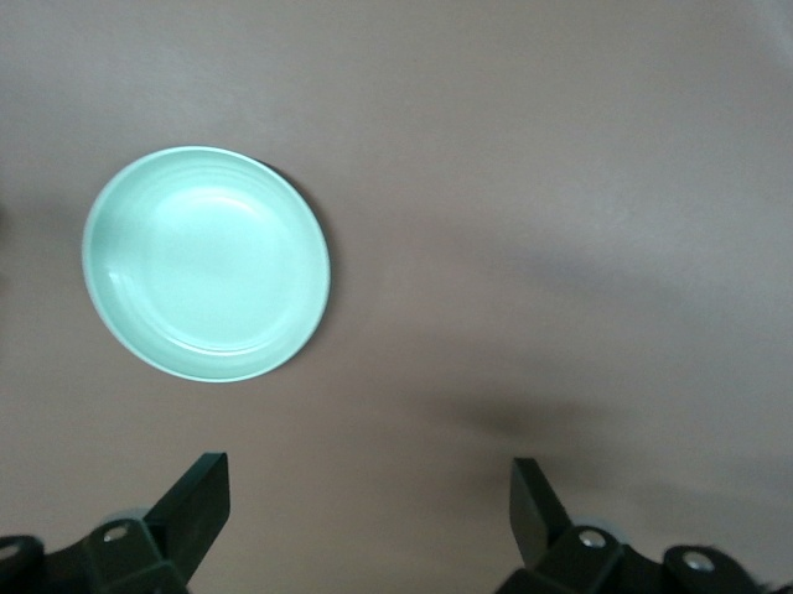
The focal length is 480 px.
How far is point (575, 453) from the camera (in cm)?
48.6
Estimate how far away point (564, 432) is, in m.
0.479
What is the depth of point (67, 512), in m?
0.477
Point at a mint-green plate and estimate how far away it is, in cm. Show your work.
Pixel: (207, 265)
Edge pixels: (117, 175), (295, 353)
Span in the image = sqrt((295 - 117)**2 + (353 - 175)**2) = 252 px
Real span ~ 20.2 cm
Distance = focal length * real span / span in the image = 480 * 20.2 / 252 = 38.5 cm
